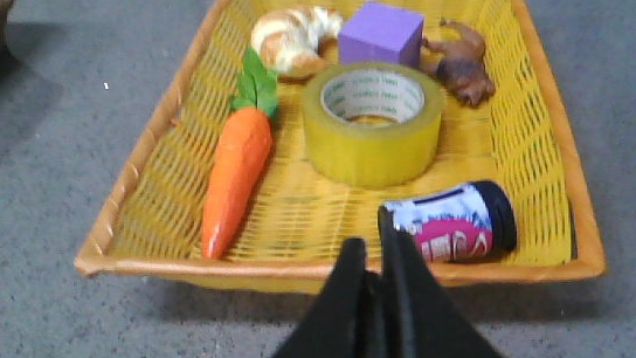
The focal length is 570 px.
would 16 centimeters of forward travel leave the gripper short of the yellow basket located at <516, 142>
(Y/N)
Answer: Y.
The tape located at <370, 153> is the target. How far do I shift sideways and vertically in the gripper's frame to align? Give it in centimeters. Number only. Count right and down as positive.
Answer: (-0.4, +9.6)
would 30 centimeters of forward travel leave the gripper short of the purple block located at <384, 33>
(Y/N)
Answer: Y.
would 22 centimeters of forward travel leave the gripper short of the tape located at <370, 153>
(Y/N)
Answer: Y.
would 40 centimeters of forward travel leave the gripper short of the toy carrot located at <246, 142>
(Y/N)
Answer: N.
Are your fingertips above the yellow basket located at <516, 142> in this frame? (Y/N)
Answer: N.
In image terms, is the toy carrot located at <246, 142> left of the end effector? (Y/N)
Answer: Y.
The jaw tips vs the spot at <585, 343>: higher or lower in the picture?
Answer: Higher.
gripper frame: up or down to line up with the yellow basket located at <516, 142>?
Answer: down
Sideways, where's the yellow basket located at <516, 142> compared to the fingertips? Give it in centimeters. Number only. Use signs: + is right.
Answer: +10.8
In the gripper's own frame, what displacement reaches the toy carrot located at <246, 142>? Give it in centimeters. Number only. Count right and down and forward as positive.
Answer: (-9.7, +9.6, +30.3)
